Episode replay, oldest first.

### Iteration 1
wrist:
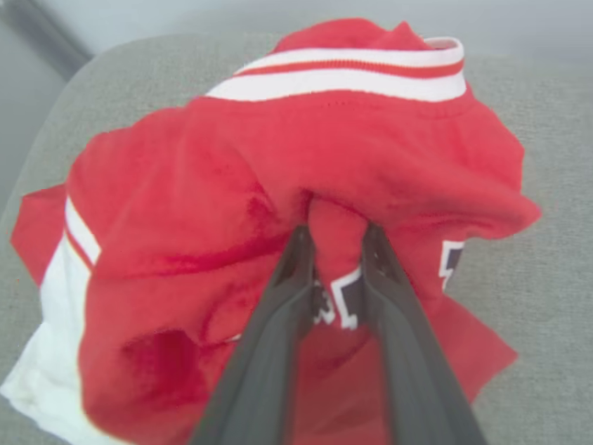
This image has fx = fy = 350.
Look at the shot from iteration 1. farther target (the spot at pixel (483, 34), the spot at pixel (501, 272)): The spot at pixel (483, 34)
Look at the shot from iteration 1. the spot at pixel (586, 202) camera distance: 19.1 cm

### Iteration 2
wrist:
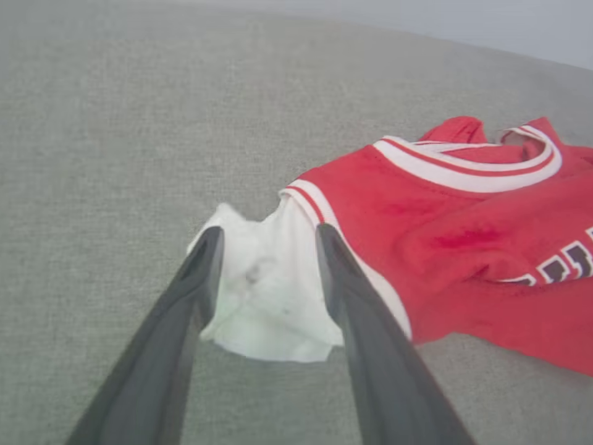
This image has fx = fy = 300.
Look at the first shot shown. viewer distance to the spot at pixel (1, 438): 20.8 cm
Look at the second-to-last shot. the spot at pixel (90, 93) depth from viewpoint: 29.0 cm

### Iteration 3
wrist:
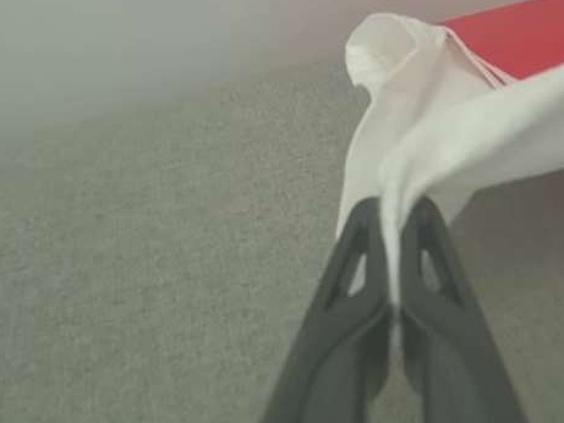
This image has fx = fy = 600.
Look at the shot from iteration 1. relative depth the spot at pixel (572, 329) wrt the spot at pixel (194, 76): -10.6 cm
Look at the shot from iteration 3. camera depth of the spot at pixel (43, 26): 46.0 cm
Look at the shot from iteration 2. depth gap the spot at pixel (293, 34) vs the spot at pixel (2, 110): 10.9 cm
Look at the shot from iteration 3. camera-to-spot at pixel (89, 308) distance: 22.7 cm
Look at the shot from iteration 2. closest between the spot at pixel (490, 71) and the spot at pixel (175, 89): The spot at pixel (175, 89)
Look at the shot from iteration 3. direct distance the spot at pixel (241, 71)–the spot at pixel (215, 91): 19.1 cm
